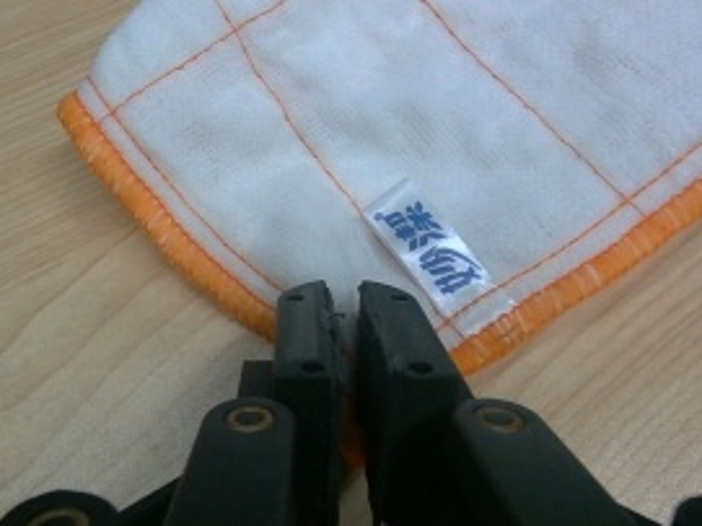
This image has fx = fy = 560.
1. Measure the small white label seen at (428, 247) for me, longest side. Use inches. Just the number.
1.0
2. What depth does the camera see the small white label seen at (428, 247) at in inches? Just the number.
4.1
